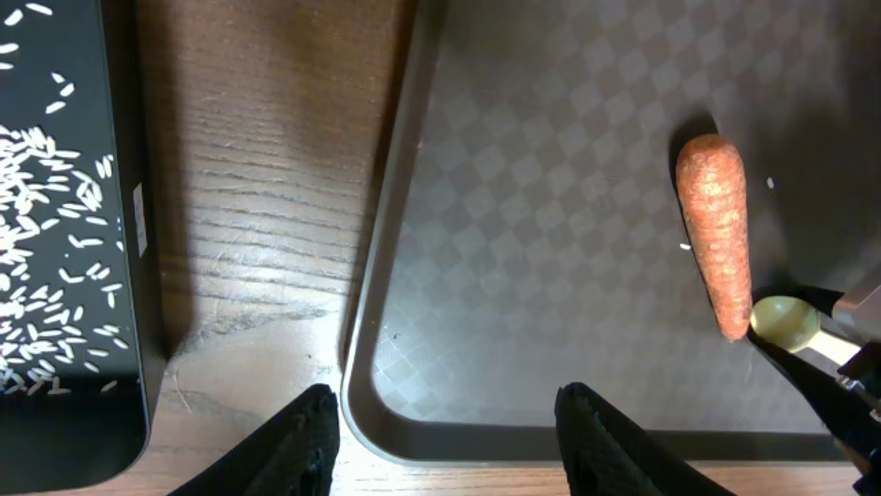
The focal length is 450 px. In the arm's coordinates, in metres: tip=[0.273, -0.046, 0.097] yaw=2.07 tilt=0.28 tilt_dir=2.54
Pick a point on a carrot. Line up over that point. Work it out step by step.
Carrot: pixel (710, 181)
Spot straight below the gripper: (381, 253)
Error right in the picture ≈ 0.138 m
Error up in the picture ≈ 0.030 m
Picture right, in the arm's axes = (cos(yaw), sin(yaw)) = (cos(2.07), sin(2.07)) = (-0.479, 0.878)
Picture up, in the arm's axes = (-sin(yaw), cos(yaw)) = (-0.878, -0.479)
Move = error right × picture right + error up × picture up = 0.138 × (-0.479, 0.878) + 0.030 × (-0.878, -0.479) = (-0.092, 0.107) m
Goal = tip + move = (0.273, -0.046) + (-0.092, 0.107) = (0.181, 0.061) m
Distance to move = √((-0.092)² + 0.107²) = 0.141 m
Lined up already (within 0.02 m)? 0.141 ≥ 0.02, so no
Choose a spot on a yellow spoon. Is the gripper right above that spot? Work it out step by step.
Yellow spoon: pixel (785, 318)
Spot straight below the gripper: (381, 253)
Error right in the picture ≈ 0.222 m
Error up in the picture ≈ -0.053 m
Picture right, in the arm's axes = (cos(yaw), sin(yaw)) = (cos(2.07), sin(2.07)) = (-0.479, 0.878)
Picture up, in the arm's axes = (-sin(yaw), cos(yaw)) = (-0.878, -0.479)
Move = error right × picture right + error up × picture up = 0.222 × (-0.479, 0.878) + (-0.053) × (-0.878, -0.479) = (-0.060, 0.220) m
Goal = tip + move = (0.273, -0.046) + (-0.060, 0.220) = (0.213, 0.174) m
Distance to move = √((-0.060)² + 0.220²) = 0.228 m
Lined up (within 0.02 m)? 0.228 ≥ 0.02, so no
